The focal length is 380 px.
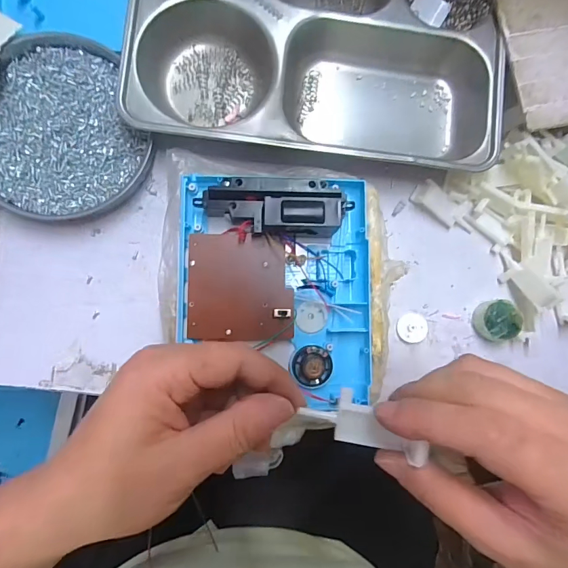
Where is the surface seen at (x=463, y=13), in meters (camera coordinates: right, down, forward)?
(0.144, -0.217, 0.304)

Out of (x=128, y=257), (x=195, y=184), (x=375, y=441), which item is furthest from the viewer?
(x=128, y=257)

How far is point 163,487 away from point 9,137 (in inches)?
10.95

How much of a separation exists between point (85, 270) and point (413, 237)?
265mm

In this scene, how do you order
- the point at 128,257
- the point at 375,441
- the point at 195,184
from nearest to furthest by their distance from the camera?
the point at 375,441 → the point at 195,184 → the point at 128,257

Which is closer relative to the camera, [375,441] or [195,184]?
[375,441]

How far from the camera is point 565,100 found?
0.287 meters

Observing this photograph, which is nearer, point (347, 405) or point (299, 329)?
point (347, 405)

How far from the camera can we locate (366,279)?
27.1cm

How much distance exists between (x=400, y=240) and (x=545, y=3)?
210 millimetres

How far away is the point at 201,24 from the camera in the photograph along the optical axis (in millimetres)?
284

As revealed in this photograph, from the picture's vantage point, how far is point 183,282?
0.263 m

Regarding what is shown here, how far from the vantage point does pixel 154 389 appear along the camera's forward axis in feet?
0.546

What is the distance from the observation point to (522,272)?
0.307 m

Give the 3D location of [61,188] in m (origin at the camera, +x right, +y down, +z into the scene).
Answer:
(-0.171, -0.073, 0.292)

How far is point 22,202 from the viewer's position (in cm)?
28.2

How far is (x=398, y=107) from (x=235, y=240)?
0.617ft

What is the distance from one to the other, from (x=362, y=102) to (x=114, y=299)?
0.860 ft

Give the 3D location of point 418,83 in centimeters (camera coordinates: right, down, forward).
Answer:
(11.5, -17.2, 32.6)

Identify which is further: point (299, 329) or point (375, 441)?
point (299, 329)

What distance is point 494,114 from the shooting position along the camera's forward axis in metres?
0.290

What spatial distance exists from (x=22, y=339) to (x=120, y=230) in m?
0.111

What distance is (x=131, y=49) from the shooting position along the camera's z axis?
271 millimetres
